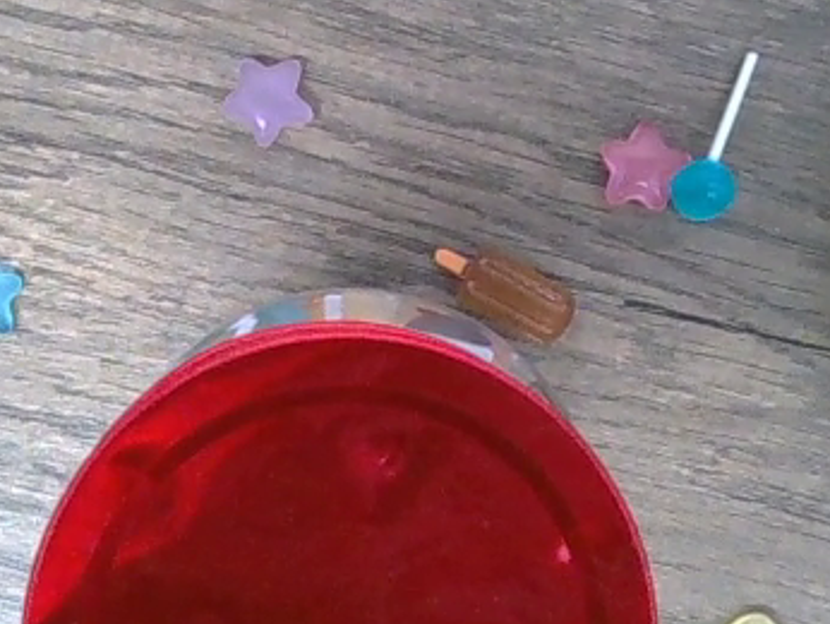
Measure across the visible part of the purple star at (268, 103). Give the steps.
True span ≈ 2.1 cm
Edges: (224, 103), (308, 103)
Apparent span = 308 − 224 = 84 px
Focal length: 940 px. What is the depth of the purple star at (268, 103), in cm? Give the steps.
Depth = focal length × true span ÷ apparent span = 940 × 2.1 ÷ 84 = 23.5 cm
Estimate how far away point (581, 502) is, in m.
0.090
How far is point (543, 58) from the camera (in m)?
0.226
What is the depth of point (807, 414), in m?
0.225
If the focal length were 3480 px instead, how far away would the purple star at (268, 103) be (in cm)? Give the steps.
Depth = focal length × true span ÷ apparent span = 3480 × 2.1 ÷ 84 = 87.0 cm
